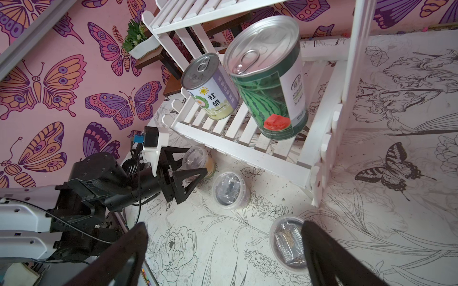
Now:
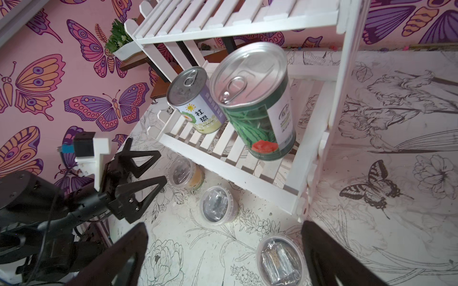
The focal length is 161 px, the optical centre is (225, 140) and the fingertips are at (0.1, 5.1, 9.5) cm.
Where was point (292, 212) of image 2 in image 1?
[305, 184]
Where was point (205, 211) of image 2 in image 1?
[218, 195]
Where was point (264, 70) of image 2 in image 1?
[277, 40]
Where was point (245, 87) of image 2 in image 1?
[258, 58]
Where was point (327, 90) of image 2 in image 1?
[339, 69]
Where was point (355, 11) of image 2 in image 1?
out of view
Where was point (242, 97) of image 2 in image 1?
[255, 67]
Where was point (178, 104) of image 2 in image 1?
[192, 87]
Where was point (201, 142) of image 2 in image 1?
[213, 127]
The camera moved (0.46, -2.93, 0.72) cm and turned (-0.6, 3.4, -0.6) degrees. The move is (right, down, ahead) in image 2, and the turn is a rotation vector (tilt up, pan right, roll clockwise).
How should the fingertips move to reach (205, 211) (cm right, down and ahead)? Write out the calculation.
In image 1: (218, 195)
Lens distortion: small, but non-square pixels can throw off triangulation
Depth by eye ≈ 31.4 cm
Right of the camera ≈ -3.7 cm
Down from the camera ≈ 12.9 cm
Offset = (right, down, depth) - fingertips = (-3.7, 12.9, 31.4) - (0.1, 5.1, 9.5) = (-3.8, 7.8, 21.9) cm
Would the fingertips close on that exact spot? no
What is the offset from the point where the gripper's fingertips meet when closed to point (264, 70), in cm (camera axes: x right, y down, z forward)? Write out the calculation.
In image 1: (277, 40)
Lens distortion: small, but non-square pixels can throw off triangulation
Depth by eye ≈ 14.5 cm
Right of the camera ≈ 3.6 cm
Down from the camera ≈ -5.9 cm
Offset = (right, down, depth) - fingertips = (3.6, -5.9, 14.5) - (0.1, 5.1, 9.5) = (3.5, -11.0, 5.0) cm
Would the fingertips close on that exact spot? no
